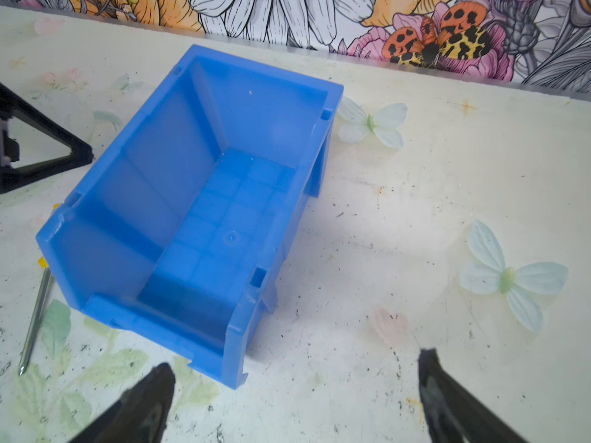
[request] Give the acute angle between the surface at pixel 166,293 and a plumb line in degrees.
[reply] ~88°.
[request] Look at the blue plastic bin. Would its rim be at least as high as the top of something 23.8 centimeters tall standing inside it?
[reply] No.
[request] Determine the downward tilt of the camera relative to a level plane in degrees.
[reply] ~64°.
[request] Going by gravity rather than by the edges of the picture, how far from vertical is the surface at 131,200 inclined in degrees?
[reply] ~2°.
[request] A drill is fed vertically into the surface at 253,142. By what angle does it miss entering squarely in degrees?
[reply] ~89°.
